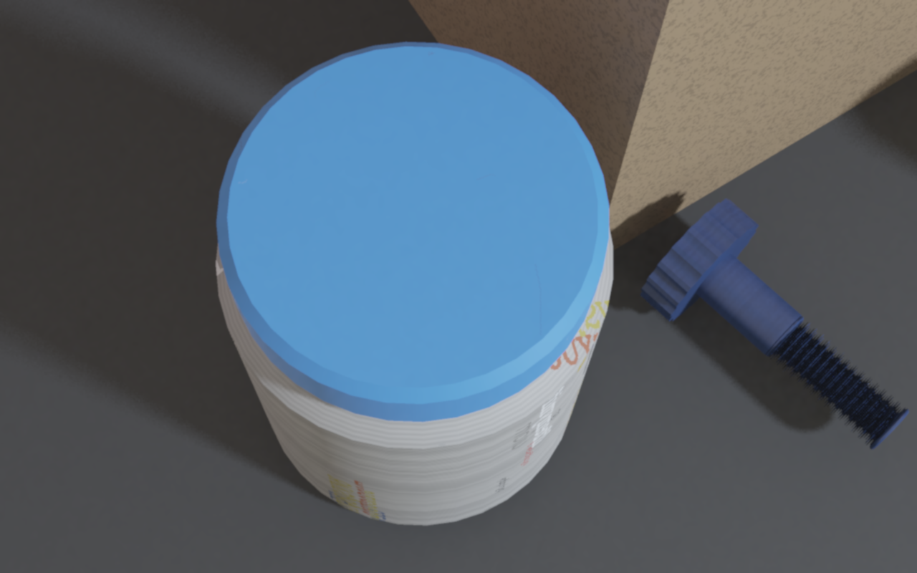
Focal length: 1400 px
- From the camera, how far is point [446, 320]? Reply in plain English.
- That's 8.6 in.
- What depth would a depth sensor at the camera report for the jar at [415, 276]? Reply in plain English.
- Maybe 8.7 in.
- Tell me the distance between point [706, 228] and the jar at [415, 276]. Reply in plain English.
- 3.8 in
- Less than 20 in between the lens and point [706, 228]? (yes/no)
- Yes
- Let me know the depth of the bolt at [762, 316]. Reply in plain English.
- The depth is 11.8 in.
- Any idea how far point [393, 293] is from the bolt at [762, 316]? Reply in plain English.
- 4.3 in
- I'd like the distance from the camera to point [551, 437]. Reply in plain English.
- 10.9 in.
